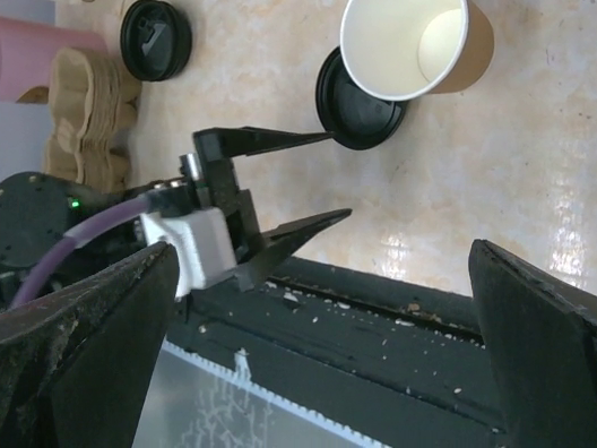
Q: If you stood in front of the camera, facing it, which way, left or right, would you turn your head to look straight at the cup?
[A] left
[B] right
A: [A] left
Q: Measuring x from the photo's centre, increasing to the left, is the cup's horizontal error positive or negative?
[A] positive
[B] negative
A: [B] negative
